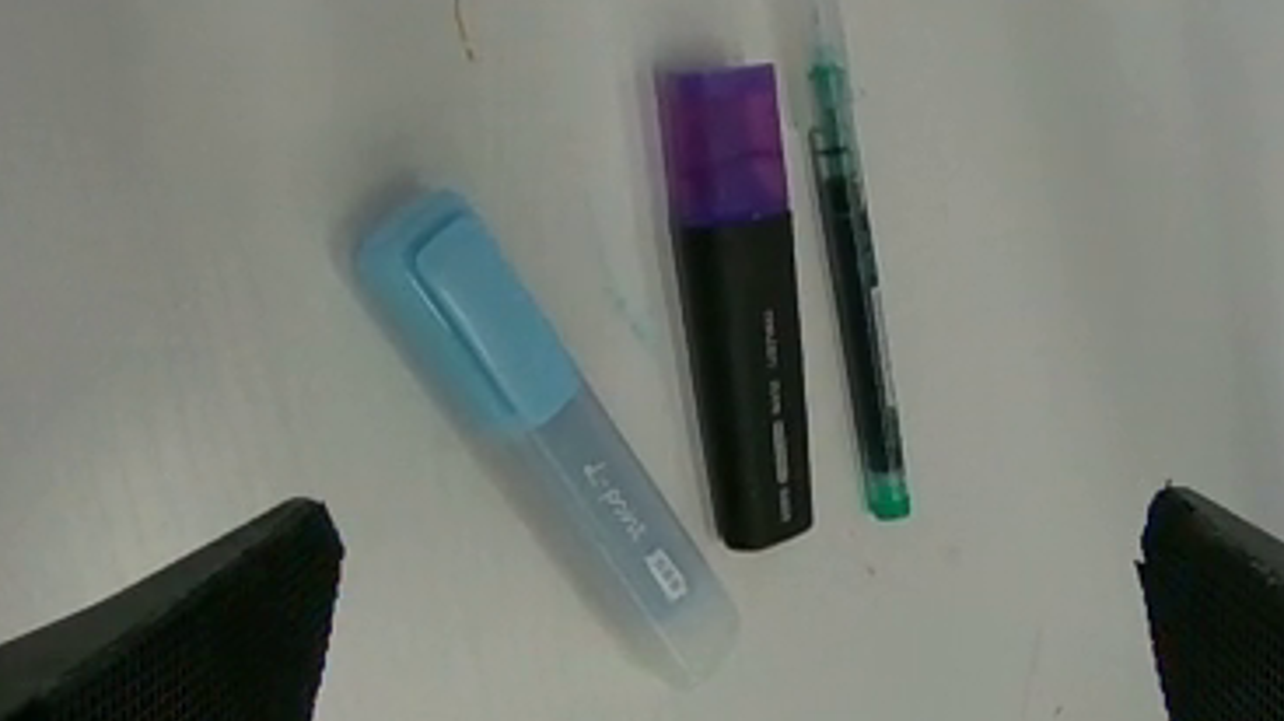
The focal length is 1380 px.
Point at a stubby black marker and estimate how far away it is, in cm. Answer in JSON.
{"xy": [718, 117], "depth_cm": 28.6}
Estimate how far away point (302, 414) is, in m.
0.242
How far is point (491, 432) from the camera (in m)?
0.264
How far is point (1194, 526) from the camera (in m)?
0.133
